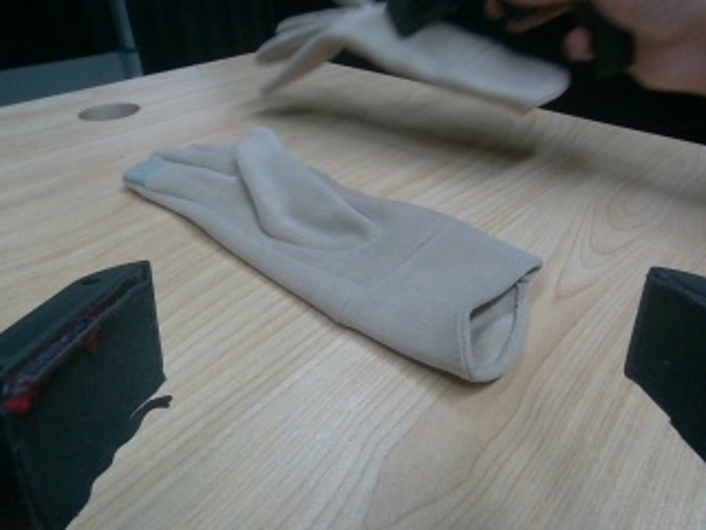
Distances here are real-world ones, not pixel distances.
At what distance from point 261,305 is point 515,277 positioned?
0.11 meters

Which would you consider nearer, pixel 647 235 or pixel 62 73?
pixel 647 235

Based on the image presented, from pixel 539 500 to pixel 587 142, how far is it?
0.957ft

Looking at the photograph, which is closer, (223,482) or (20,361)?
(20,361)

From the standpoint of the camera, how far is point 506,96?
297 millimetres

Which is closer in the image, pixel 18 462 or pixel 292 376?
pixel 18 462

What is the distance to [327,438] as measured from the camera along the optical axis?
0.15 m

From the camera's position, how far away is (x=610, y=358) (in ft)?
0.58

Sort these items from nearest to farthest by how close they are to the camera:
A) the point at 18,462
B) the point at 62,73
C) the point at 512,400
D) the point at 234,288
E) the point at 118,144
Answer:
the point at 18,462 → the point at 512,400 → the point at 234,288 → the point at 118,144 → the point at 62,73

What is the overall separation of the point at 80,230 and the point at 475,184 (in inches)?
8.86

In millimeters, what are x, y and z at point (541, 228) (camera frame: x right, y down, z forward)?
(99, -19, 253)

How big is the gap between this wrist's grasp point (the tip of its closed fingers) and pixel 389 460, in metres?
0.06

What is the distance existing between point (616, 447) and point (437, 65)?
0.25 metres

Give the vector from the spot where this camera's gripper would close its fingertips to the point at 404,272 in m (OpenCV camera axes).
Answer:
(0.015, -0.004, 0.107)

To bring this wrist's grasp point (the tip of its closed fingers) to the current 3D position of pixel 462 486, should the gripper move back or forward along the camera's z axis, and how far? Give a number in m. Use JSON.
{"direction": "forward", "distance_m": 0.023}

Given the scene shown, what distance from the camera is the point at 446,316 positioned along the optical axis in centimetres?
19.5

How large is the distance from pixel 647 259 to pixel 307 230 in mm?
165

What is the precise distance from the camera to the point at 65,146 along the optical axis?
346 millimetres

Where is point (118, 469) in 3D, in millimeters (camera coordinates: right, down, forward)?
(-69, 60, 139)

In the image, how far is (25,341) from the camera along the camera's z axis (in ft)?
0.20

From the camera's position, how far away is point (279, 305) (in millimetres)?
202

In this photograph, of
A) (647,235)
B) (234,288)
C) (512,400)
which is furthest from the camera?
(647,235)

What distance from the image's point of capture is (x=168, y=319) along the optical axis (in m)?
0.19

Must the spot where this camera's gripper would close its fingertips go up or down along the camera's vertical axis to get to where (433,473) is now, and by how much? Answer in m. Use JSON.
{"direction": "down", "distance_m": 0.053}

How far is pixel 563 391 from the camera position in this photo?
16.5 centimetres

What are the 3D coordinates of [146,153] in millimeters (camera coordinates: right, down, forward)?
(-144, -78, 333)

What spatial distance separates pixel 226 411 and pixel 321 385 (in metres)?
0.03
